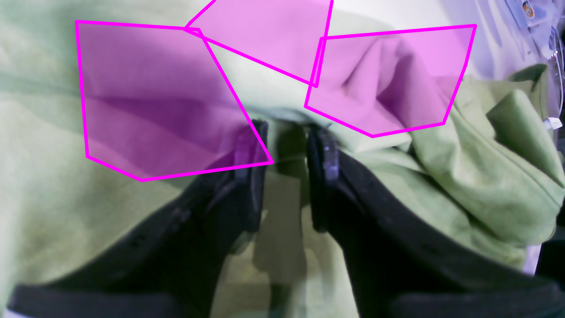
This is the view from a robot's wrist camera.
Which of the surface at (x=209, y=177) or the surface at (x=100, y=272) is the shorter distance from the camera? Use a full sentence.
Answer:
Between the surface at (x=100, y=272) and the surface at (x=209, y=177), the nearer to the camera turns out to be the surface at (x=100, y=272).
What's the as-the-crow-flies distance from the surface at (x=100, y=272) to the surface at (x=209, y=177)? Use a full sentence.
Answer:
From the surface at (x=100, y=272) to the surface at (x=209, y=177) it is 4 cm.
